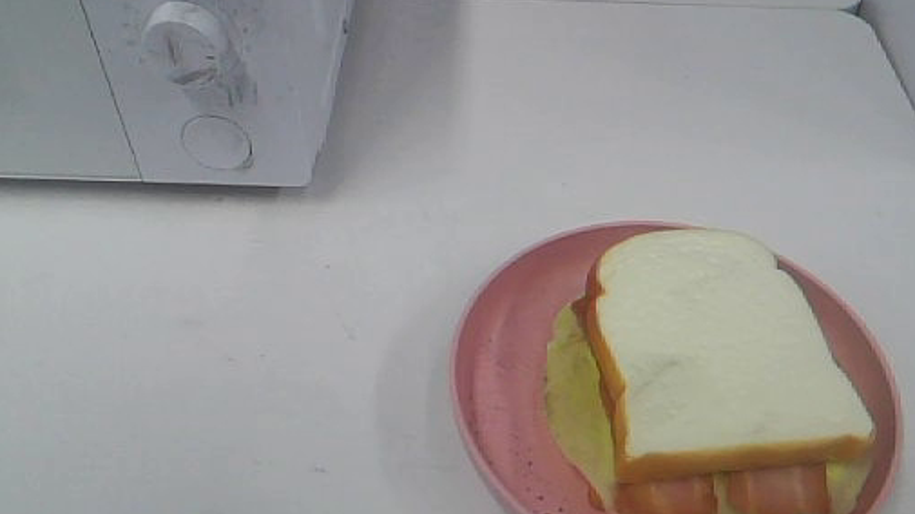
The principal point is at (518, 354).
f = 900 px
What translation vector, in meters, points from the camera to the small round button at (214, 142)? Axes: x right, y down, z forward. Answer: [-0.163, -0.113, 0.488]
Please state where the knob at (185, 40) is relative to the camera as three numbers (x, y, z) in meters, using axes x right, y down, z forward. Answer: [-0.155, -0.146, 0.425]
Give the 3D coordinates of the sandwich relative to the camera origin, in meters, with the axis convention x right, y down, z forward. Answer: [0.079, 0.028, 0.376]
